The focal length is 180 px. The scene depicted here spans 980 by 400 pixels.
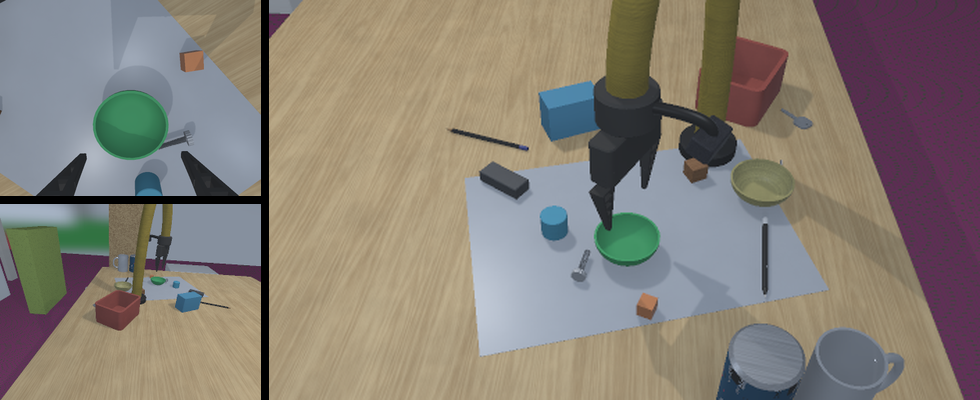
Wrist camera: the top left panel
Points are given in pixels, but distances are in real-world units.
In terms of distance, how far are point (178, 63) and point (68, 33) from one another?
13.2cm

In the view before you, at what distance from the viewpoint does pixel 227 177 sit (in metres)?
0.26

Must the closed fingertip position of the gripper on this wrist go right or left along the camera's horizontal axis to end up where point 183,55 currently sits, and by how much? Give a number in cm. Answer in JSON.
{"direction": "right", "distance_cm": 5.5}

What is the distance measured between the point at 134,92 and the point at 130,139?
0.07 metres

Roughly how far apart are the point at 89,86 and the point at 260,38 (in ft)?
0.68

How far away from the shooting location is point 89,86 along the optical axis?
224 millimetres

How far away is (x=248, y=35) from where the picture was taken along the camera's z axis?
0.21 metres

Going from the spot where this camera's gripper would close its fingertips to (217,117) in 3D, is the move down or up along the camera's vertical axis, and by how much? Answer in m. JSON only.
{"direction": "up", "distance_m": 0.024}

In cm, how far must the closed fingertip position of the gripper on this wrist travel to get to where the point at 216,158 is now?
15.7

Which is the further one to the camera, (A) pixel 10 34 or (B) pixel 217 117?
(B) pixel 217 117

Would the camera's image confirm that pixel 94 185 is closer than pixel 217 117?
No

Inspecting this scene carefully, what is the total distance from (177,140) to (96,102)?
0.12m

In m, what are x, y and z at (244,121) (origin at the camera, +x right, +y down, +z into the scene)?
(0.149, 0.031, 0.236)

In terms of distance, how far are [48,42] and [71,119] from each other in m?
0.10

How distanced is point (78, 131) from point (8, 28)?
0.478 feet

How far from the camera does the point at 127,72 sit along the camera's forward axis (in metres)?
0.22

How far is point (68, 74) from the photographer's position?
0.22m

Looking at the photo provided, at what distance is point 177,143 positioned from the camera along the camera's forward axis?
0.23 meters

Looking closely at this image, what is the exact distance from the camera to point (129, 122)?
233mm

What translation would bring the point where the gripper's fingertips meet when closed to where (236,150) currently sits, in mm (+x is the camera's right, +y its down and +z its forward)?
(143, 24, 94)

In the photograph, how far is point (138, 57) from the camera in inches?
8.41

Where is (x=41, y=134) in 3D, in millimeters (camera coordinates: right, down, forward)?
(-119, 48, 242)

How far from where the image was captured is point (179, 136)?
0.795 feet

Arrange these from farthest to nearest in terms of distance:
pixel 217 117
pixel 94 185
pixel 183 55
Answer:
pixel 94 185 > pixel 217 117 > pixel 183 55

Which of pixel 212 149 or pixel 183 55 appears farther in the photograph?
pixel 212 149

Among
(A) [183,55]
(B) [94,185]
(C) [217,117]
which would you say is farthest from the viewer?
(B) [94,185]

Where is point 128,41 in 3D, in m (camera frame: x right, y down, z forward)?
(-0.003, -0.066, 0.208)
